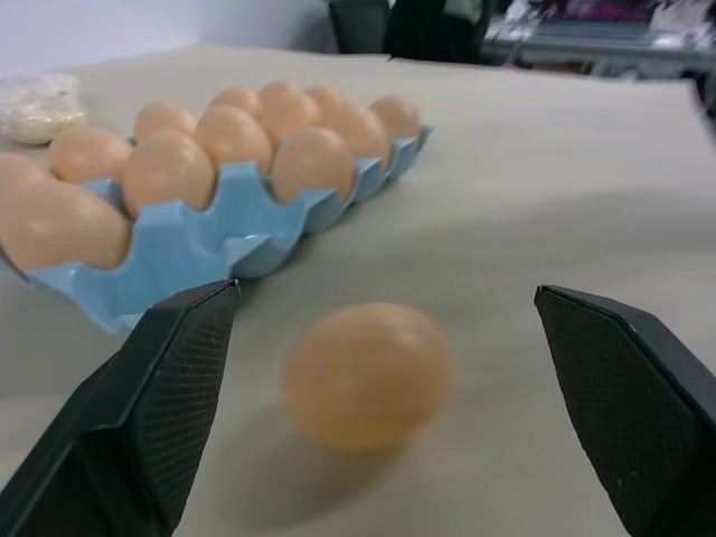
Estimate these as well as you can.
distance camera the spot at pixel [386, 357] 4.5 in
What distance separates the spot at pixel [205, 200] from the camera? 7.8 in
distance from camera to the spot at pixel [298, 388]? 4.8 in
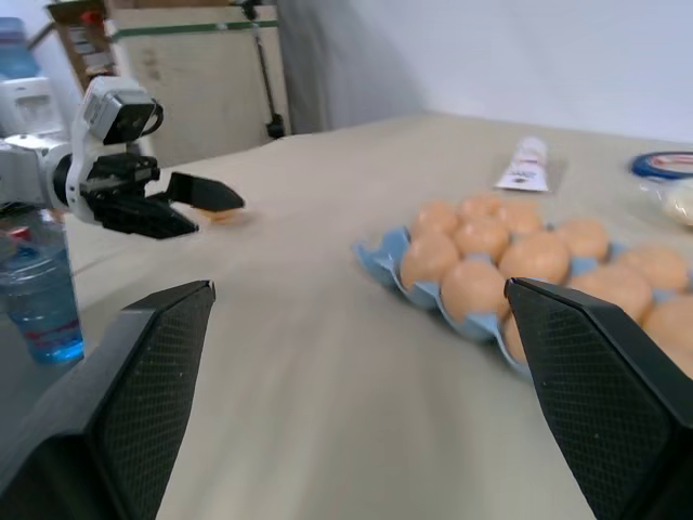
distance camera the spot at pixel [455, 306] 10.3 in
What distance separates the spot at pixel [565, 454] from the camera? 3.1 in
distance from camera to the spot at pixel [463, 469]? 7.7 in
